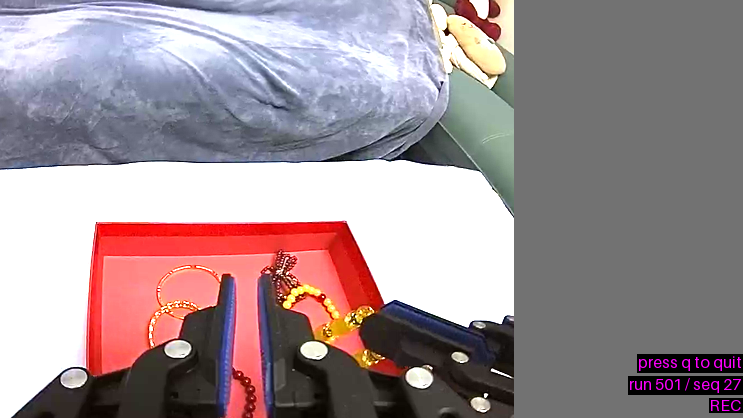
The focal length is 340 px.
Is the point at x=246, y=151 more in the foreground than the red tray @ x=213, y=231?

No.

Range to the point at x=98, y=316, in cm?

Around 24.3 centimeters.

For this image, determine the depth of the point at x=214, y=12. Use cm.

Around 96.6 centimeters.

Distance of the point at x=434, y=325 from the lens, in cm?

Around 12.6 centimeters.

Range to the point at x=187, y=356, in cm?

Around 7.8 centimeters.

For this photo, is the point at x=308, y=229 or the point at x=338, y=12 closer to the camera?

The point at x=308, y=229.

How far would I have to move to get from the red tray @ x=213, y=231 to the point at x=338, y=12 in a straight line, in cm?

Around 107.9 centimeters.

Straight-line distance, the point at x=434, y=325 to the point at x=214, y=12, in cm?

Around 110.1 centimeters.

